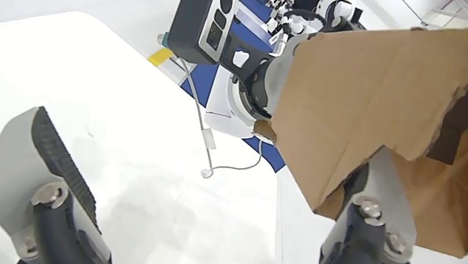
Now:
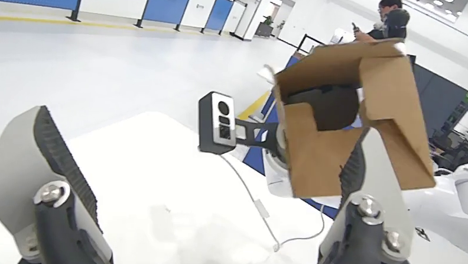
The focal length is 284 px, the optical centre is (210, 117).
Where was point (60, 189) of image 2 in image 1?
on the gripper
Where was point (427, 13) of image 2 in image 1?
out of view
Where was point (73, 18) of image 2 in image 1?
out of view
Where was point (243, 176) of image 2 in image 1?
[182, 105]
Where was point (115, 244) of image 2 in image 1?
hidden
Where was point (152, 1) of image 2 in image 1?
out of view
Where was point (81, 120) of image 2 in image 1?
out of view
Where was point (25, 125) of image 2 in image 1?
on the gripper
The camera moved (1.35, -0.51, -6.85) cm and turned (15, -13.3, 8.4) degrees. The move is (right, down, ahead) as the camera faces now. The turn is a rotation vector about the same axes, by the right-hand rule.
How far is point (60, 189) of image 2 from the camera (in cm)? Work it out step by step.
Match in image 1: it moves with the camera, so can't triangulate
Depth: about 8.4 cm
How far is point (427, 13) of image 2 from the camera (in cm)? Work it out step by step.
Match in image 1: out of view, so can't triangulate
Depth: about 600.1 cm
